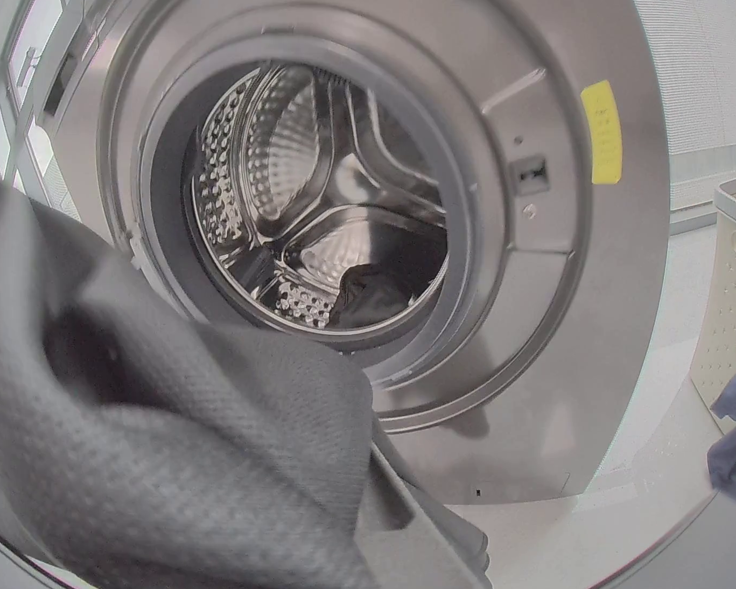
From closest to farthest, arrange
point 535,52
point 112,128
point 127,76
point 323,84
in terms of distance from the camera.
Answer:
1. point 535,52
2. point 127,76
3. point 112,128
4. point 323,84

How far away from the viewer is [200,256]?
0.306 m

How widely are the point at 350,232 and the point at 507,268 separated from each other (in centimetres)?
35.9

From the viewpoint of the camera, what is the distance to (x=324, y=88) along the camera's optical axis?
0.381m

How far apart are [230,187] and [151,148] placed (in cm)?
31.8

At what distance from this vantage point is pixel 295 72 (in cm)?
38.3

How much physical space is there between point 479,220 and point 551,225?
0.150 ft

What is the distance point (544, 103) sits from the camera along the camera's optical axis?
0.122 m

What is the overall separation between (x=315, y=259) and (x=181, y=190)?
319 mm

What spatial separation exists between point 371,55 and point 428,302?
21.3 cm

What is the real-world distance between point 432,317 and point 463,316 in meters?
0.023

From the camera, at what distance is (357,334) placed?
0.331 meters

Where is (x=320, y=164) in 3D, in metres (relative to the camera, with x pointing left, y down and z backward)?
(0.077, -0.220, -0.437)

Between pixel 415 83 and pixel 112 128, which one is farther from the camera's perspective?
pixel 112 128

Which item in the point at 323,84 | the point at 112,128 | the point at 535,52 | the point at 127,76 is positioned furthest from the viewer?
the point at 323,84

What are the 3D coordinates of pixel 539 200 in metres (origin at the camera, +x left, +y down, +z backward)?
(-0.105, -0.054, -0.152)

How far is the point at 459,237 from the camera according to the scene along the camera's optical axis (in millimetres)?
175

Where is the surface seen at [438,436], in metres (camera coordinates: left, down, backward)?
(-0.078, 0.152, -0.285)

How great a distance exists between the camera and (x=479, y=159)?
5.89 inches

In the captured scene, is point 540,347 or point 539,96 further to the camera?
point 540,347

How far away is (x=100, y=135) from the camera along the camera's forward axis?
7.06 inches

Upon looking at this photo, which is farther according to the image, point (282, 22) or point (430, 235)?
point (430, 235)

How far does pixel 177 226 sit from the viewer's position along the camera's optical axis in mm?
266
